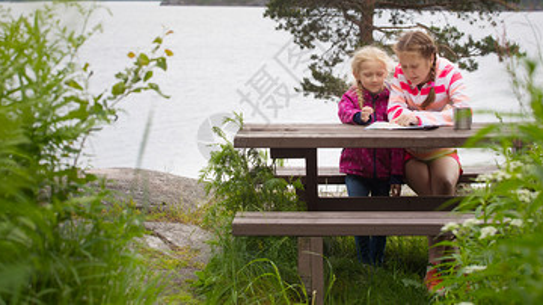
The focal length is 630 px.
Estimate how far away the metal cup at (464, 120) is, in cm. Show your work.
Edge pixels: (463, 107), (463, 130)
Real size ≈ 12.5 cm
Size in the image = 130 - 107 = 23 px
Depth = focal length × real size / size in the image = 630 × 12.5 / 23 = 342.4 cm
